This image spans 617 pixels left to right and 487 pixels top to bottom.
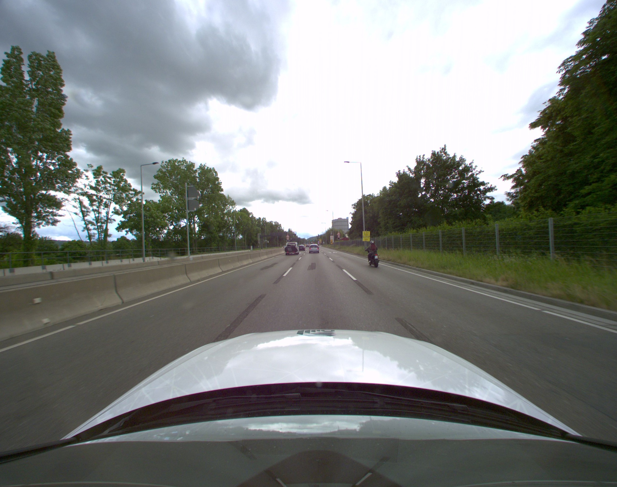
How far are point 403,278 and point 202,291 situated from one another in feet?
25.4

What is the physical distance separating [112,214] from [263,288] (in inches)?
1256

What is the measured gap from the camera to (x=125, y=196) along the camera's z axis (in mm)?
30103

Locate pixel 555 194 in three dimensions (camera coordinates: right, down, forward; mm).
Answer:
(15076, -2948, 14343)

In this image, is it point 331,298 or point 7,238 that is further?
point 7,238

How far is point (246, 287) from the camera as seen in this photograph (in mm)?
8260

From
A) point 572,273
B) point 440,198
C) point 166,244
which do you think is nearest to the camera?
point 572,273

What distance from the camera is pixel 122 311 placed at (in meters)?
5.51

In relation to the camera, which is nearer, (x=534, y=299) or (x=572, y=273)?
(x=534, y=299)

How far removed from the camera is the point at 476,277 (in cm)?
823

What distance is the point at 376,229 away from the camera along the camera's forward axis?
184 ft

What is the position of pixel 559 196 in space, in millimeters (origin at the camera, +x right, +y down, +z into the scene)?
(14683, -2665, 13733)

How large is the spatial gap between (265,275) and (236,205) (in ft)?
206

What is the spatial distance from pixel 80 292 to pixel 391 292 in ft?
26.0

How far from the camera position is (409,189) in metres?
33.2

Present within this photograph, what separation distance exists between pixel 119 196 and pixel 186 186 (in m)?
24.9

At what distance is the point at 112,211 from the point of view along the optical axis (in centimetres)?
2961

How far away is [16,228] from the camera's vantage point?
18826mm

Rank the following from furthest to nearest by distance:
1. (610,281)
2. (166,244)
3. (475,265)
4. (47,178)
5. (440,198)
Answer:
(166,244)
(440,198)
(47,178)
(475,265)
(610,281)

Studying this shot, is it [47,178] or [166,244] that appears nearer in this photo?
[47,178]

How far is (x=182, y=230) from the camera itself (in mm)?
45697

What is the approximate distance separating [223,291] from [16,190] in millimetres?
24307

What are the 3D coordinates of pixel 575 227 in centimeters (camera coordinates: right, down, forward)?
(885, -50, 777)
